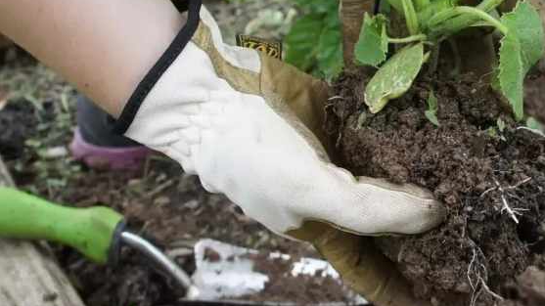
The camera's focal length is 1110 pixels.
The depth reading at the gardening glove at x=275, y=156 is 56.1 centimeters.
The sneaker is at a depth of 83.3 centimeters.
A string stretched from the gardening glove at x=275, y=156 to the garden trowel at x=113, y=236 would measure 18.9 centimeters.
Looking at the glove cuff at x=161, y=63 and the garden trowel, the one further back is the garden trowel.
